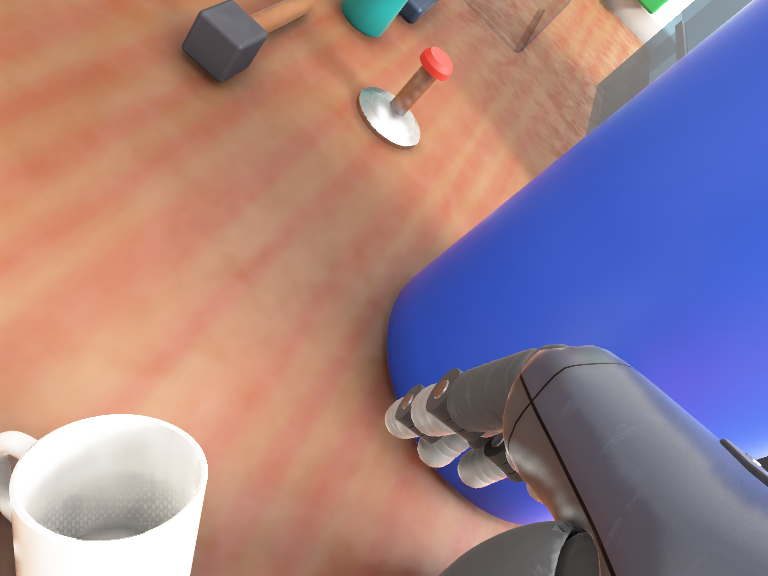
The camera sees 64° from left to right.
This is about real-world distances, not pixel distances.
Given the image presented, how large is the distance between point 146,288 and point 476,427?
31.9 centimetres

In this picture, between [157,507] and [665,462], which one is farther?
[157,507]

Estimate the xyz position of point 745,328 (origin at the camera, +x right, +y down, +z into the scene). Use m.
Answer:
(0.189, 0.021, 0.320)

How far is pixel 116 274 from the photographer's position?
0.41 m

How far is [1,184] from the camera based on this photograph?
0.40 metres

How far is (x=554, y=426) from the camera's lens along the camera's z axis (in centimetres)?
11.3

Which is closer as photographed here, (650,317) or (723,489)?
(723,489)

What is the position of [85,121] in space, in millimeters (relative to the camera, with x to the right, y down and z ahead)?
(-225, -125, 460)

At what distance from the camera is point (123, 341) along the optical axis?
1.289 feet

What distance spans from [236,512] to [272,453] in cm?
4.7

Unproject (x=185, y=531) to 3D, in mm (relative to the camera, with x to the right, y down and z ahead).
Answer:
(-87, 106, 267)

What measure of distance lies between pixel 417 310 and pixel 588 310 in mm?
162

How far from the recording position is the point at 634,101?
0.40 meters

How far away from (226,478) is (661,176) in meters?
0.32

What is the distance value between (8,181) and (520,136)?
2.299 ft

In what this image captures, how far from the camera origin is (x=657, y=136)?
35.2 centimetres

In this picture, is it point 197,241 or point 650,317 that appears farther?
point 197,241

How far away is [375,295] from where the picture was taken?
0.55m

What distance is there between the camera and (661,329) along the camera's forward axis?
0.34 metres

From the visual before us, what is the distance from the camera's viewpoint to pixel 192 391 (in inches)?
15.90

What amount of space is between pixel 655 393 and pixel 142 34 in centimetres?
56.1

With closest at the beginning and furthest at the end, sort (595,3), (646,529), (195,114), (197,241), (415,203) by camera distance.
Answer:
(646,529) → (197,241) → (195,114) → (415,203) → (595,3)

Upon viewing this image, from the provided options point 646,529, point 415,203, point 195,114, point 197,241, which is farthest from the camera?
point 415,203
